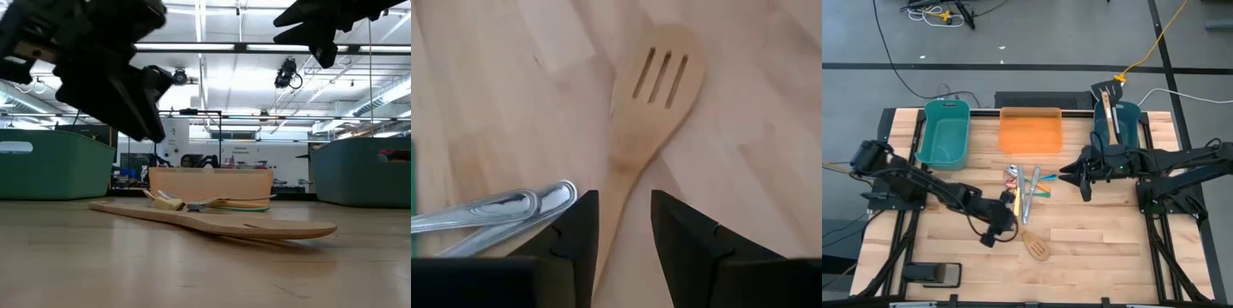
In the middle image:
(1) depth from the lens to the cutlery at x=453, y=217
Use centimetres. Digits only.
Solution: 17.1
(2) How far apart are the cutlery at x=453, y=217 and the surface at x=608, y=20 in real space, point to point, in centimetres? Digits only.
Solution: 19.1
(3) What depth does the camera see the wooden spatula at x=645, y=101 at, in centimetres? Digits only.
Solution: 20.2
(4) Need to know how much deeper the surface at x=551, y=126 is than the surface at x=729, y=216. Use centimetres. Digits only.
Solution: 2.9
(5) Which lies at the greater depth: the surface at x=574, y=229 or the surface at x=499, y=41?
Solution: surface at x=499, y=41
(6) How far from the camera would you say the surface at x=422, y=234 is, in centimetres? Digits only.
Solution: 18.0
